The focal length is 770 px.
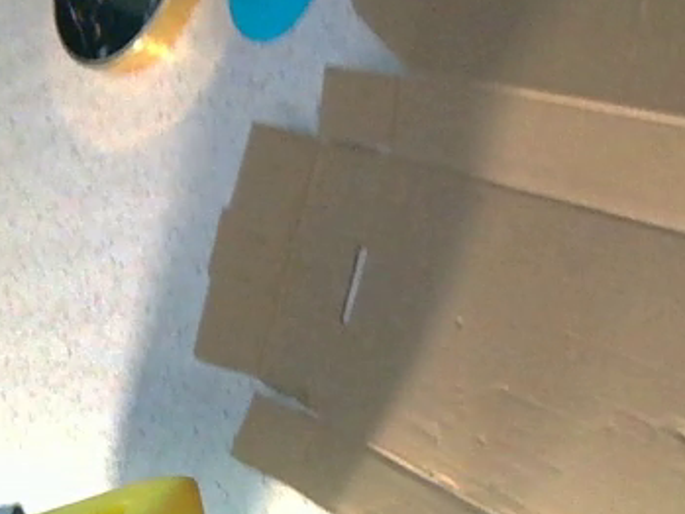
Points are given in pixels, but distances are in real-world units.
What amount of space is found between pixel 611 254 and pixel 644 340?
0.122 feet

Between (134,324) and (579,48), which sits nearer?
(579,48)

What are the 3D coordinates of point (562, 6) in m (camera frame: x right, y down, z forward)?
(0.097, -0.111, 0.327)

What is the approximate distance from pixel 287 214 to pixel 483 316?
136mm

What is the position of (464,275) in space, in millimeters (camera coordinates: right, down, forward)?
(56, 9, 350)

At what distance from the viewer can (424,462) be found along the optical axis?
357 mm

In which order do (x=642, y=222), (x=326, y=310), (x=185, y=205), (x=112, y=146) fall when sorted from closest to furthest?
1. (x=642, y=222)
2. (x=326, y=310)
3. (x=185, y=205)
4. (x=112, y=146)

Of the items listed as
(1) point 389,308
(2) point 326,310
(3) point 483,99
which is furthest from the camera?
(2) point 326,310

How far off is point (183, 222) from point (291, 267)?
0.335 feet

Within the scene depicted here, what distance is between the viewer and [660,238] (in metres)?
0.290

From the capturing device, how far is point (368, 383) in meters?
0.383

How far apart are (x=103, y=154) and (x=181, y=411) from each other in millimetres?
196

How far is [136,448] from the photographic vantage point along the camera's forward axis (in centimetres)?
50.3

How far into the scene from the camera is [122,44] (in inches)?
20.28

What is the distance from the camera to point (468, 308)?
34.7cm

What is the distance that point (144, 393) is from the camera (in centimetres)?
50.2

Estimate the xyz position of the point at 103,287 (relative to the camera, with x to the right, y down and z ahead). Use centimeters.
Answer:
(-15.9, 2.0, 54.2)

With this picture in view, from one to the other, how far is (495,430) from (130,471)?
269mm

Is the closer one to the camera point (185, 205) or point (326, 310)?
point (326, 310)

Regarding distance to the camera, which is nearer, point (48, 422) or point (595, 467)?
point (595, 467)

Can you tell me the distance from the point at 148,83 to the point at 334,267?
215 millimetres

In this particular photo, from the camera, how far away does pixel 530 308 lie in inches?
12.85

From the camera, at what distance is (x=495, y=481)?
1.087 feet
